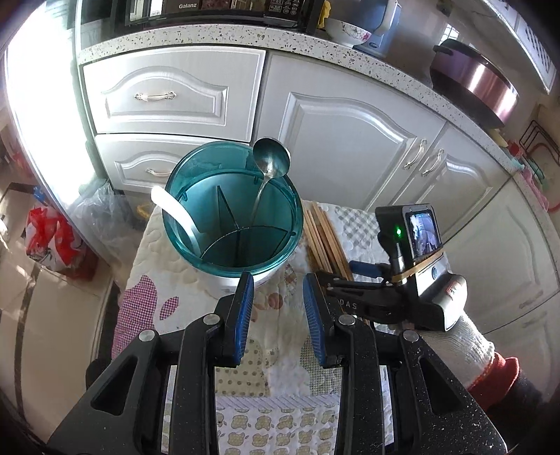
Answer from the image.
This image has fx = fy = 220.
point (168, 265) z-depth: 0.25 m
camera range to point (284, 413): 0.18 m
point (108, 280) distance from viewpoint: 0.65 m
